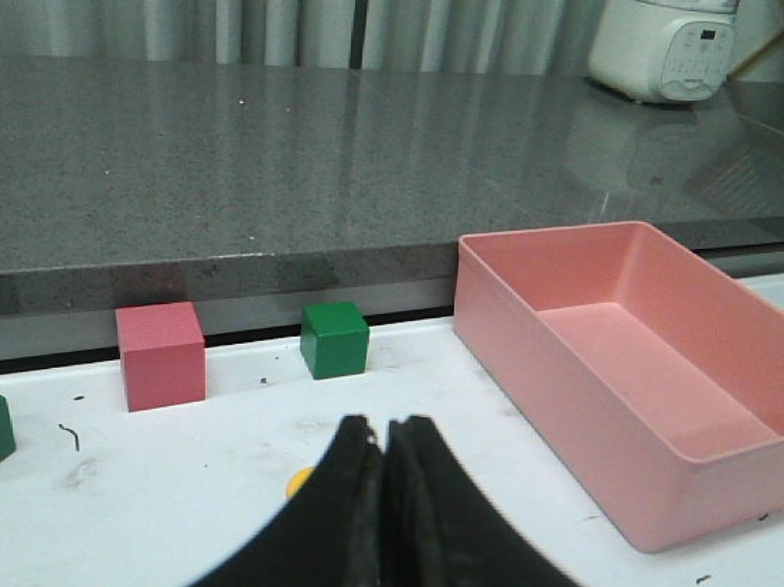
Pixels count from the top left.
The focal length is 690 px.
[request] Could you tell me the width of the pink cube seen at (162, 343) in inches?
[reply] 2.3 in
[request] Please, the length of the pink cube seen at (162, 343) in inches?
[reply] 3.3 in
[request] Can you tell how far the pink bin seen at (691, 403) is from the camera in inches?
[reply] 25.6 in
